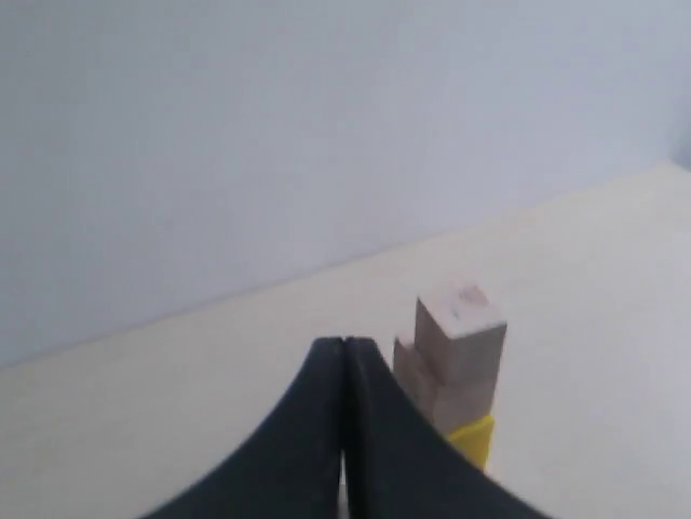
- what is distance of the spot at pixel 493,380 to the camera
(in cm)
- About 34.0 centimetres.
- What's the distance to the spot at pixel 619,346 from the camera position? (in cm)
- The depth is 60.7 centimetres.
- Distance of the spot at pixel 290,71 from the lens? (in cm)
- 53.7 centimetres, roughly.
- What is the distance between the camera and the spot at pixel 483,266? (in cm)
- Depth: 72.8 centimetres.
